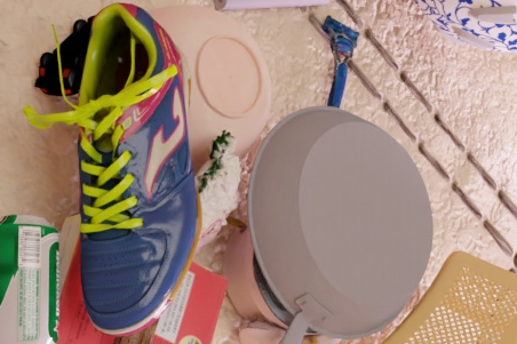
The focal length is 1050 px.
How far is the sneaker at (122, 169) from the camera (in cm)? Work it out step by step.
Opposite edges: (86, 22), (172, 295)
True span parallel to the image plane ~ 20.5 cm
Apparent span = sqrt((172 - 86)**2 + (295 - 22)**2) = 286 px
Depth = focal length * true span / apparent span = 1050 * 20.5 / 286 = 75.3 cm
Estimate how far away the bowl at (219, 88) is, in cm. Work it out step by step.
Opposite edges: (200, 6), (241, 156)
True span parallel to the image plane ~ 12.8 cm
Apparent span = sqrt((241 - 200)**2 + (156 - 6)**2) = 156 px
Depth = focal length * true span / apparent span = 1050 * 12.8 / 156 = 86.2 cm
